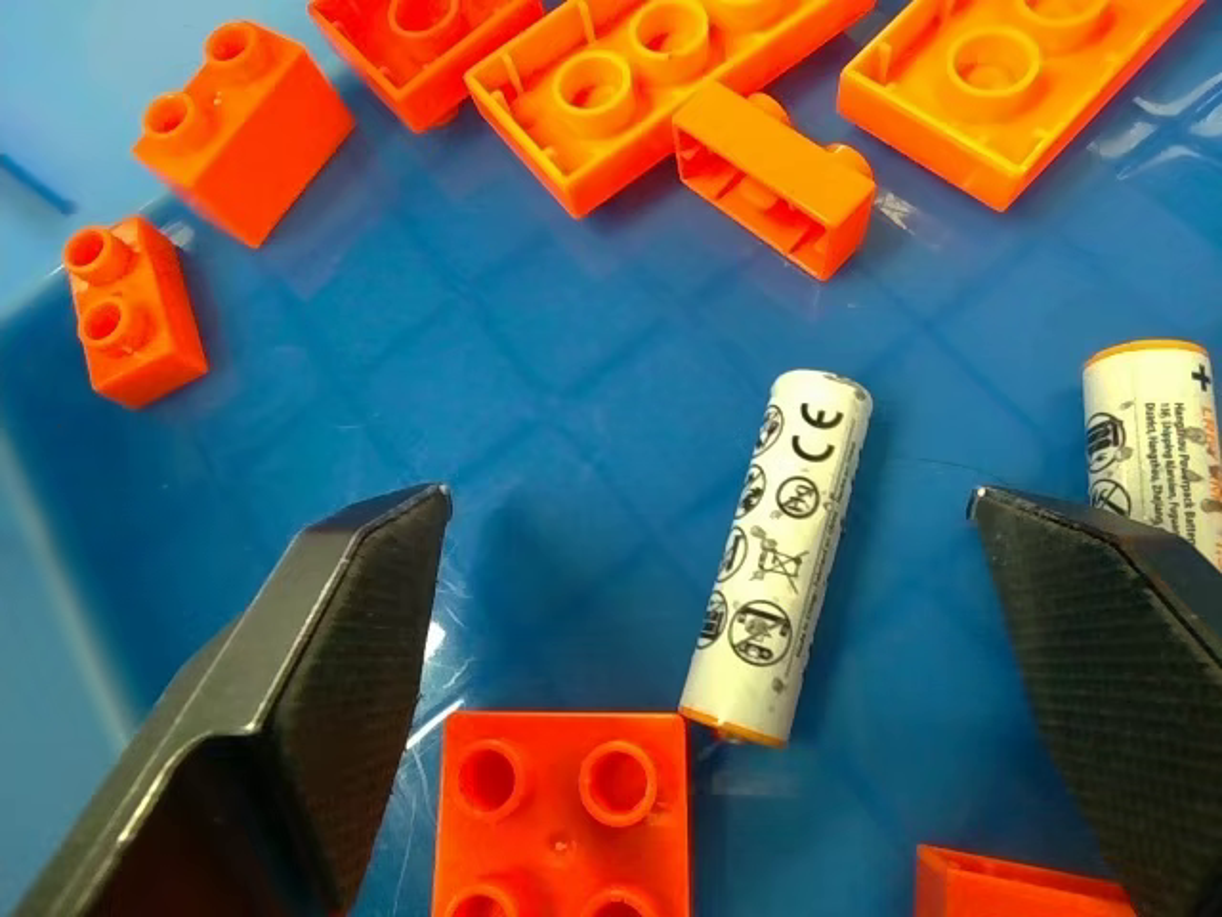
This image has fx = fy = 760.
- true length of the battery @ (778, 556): 50 millimeters
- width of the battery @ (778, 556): 14 millimeters
